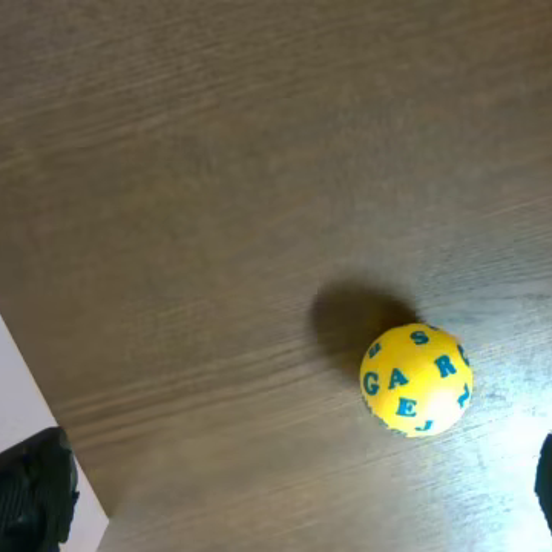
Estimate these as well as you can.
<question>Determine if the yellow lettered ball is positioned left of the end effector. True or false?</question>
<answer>false</answer>
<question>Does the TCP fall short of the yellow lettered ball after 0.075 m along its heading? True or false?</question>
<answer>true</answer>
